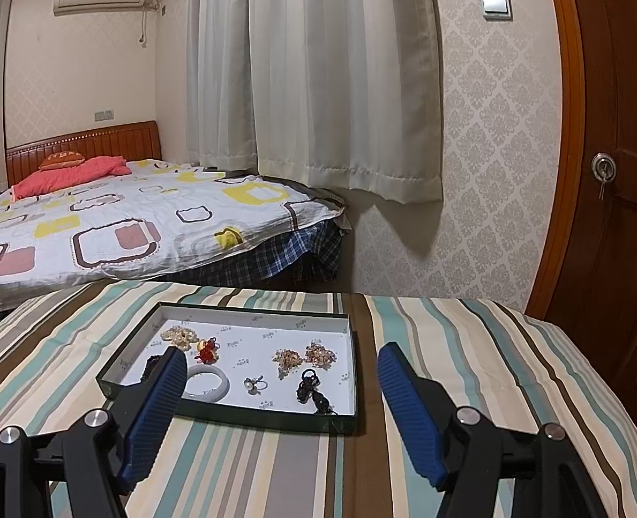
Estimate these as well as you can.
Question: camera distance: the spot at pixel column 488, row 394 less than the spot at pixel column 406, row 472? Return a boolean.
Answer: false

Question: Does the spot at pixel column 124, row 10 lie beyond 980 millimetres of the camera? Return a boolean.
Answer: true

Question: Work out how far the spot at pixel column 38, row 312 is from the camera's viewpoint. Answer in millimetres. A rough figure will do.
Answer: 496

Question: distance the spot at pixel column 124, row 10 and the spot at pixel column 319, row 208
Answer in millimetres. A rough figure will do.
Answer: 2724

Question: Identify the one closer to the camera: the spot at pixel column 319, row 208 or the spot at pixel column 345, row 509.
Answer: spot at pixel column 345, row 509

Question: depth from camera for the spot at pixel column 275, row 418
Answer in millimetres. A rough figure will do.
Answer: 328

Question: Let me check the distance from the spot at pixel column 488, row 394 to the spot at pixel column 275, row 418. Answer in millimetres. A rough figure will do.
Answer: 294

